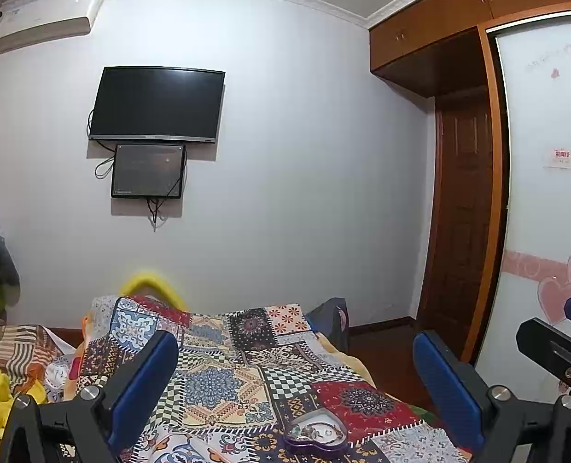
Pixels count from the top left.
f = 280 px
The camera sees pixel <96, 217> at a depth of 131 centimeters.
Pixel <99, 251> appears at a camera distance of 133 centimeters.
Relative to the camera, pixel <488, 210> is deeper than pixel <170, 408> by 117 centimeters.
